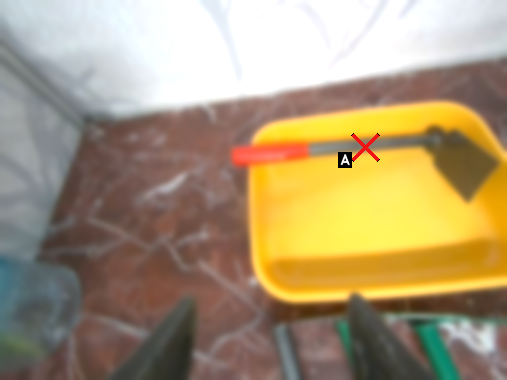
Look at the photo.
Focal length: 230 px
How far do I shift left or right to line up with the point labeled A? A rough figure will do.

15 centimetres to the right

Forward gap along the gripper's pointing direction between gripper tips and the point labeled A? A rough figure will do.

27 centimetres

